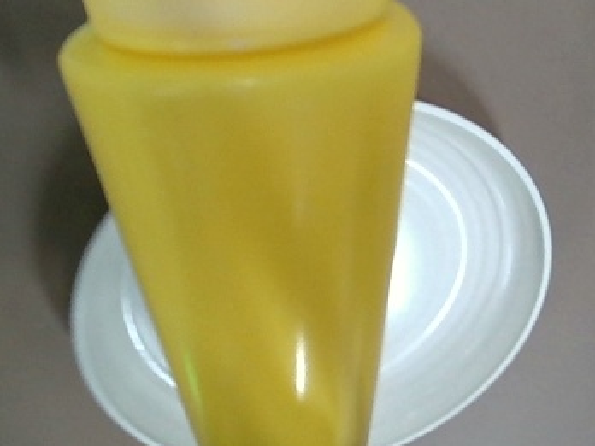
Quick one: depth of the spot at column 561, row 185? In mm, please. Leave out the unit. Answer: 294
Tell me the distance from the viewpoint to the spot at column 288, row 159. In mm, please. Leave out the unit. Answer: 84
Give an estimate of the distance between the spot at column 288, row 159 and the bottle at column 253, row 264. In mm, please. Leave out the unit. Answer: 14
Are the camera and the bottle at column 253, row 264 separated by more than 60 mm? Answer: yep
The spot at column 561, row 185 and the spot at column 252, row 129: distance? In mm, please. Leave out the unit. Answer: 246
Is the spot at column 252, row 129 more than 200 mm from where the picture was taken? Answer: nope
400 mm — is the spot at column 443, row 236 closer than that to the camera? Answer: yep
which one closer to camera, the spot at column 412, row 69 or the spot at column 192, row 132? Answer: spot at column 192, row 132
